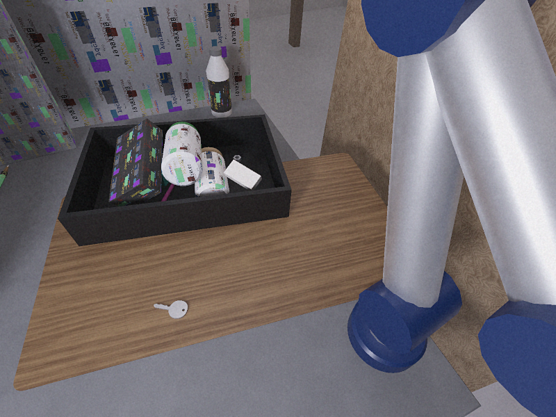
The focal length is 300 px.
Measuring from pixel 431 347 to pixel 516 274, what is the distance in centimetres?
29.9

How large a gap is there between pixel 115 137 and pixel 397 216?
24.51 inches

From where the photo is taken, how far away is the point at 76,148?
0.708m

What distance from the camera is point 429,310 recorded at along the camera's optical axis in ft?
1.067

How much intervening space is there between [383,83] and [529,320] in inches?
28.98

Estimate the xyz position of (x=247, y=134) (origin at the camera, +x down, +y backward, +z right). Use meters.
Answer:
(-0.179, -0.721, -0.075)

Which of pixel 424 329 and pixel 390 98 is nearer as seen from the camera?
pixel 424 329

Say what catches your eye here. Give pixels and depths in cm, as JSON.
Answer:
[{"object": "bottle", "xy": [218, 84], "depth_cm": 75.8}, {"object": "jar", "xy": [212, 174], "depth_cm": 56.3}, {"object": "block", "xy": [242, 175], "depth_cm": 56.9}, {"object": "box", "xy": [137, 165], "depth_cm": 53.7}]

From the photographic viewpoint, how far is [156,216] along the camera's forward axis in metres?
0.510

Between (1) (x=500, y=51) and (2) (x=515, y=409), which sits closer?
(1) (x=500, y=51)

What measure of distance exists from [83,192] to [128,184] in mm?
92

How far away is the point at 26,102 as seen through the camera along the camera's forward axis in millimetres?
601

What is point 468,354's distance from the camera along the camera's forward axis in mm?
757

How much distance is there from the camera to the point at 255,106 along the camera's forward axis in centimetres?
87.5

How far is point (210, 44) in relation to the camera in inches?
32.15

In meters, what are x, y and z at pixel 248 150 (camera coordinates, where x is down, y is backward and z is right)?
(-0.141, -0.725, -0.072)

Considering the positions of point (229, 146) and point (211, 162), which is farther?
point (229, 146)

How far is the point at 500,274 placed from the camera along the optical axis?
8.21 inches
